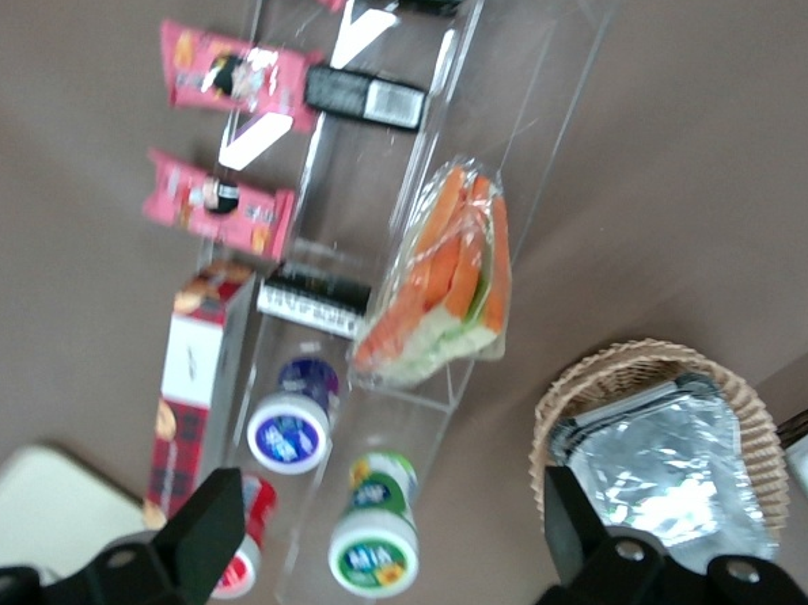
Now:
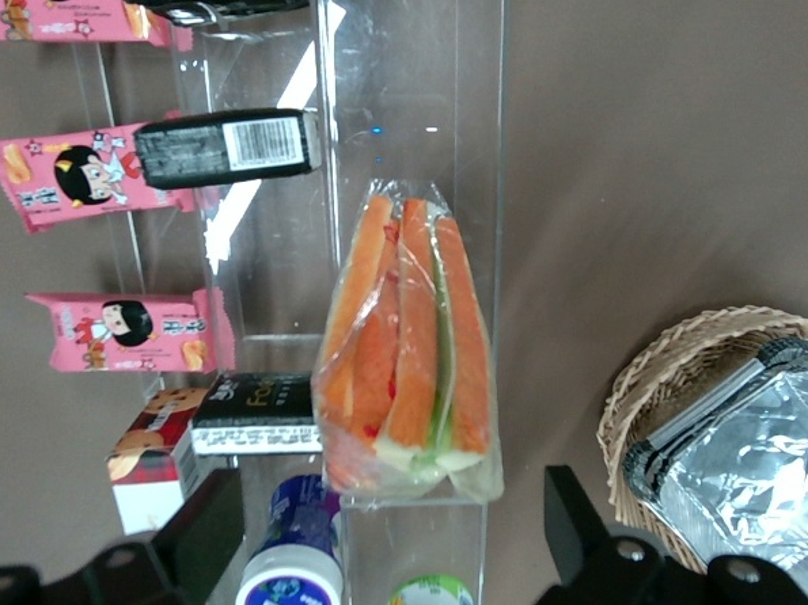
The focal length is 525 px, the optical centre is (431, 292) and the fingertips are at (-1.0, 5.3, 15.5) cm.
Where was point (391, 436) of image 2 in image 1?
[446, 306]
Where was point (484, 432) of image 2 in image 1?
[499, 323]
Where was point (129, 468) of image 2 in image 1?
[190, 305]
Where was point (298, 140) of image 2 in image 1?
[417, 110]
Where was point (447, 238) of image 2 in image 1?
[497, 211]
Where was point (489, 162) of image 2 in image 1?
[539, 166]
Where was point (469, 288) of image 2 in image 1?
[505, 247]
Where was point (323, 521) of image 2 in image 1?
[324, 392]
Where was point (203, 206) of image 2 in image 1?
[316, 131]
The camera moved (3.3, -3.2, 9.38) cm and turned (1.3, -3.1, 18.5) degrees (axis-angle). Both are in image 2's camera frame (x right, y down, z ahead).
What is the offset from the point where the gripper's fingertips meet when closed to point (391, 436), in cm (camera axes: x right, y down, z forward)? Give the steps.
Same point in image 1: (446, 306)
Lens distortion: small
With the camera's turn undone = (446, 306) rotated by (-1.3, 3.1, -18.5) degrees = (480, 308)
Shift in y = 308 - 436 = -128 px
Pixels from centre = 308 - 292 = 16 px
Depth = (focal length * move down - pixels from centre * move ahead) / shift = (525 * (-3.2) - 16 * 9.38) / (-128) = (-1680 - 150.08) / (-128) = -1830.08 / (-128) = 14.3 cm
Right of the camera = (x - centre x) * depth / focal length = (391 - 431) * 14.3 / 525 = -1.1 cm
Down from the camera = (y - centre y) * depth / focal length = (436 - 292) * 14.3 / 525 = 3.9 cm
Offset = (right, down, depth) - fingertips = (-1.1, 3.9, 14.3) - (-1.0, 5.3, 15.5) = (-0.1, -1.4, -1.2) cm
Between the fingers? maybe
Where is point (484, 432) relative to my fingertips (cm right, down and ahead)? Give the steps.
Same point in image 1: (499, 323)
Lens distortion: small
With the camera's turn undone = (499, 323) rotated by (-1.3, 3.1, -18.5) degrees = (536, 307)
Shift in y = 307 - 432 = -125 px
Pixels from centre = 307 - 292 = 15 px
Depth = (focal length * move down - pixels from centre * move ahead) / shift = (525 * (-3.2) - 15 * 9.38) / (-125) = (-1680 - 140.7) / (-125) = -1820.7 / (-125) = 14.6 cm
Right of the camera = (x - centre x) * depth / focal length = (484 - 431) * 14.6 / 525 = 1.5 cm
Down from the camera = (y - centre y) * depth / focal length = (432 - 292) * 14.6 / 525 = 3.9 cm
Offset = (right, down, depth) - fingertips = (1.5, 3.9, 14.6) - (-1.0, 5.3, 15.5) = (2.5, -1.4, -0.9) cm
Between the fingers? maybe
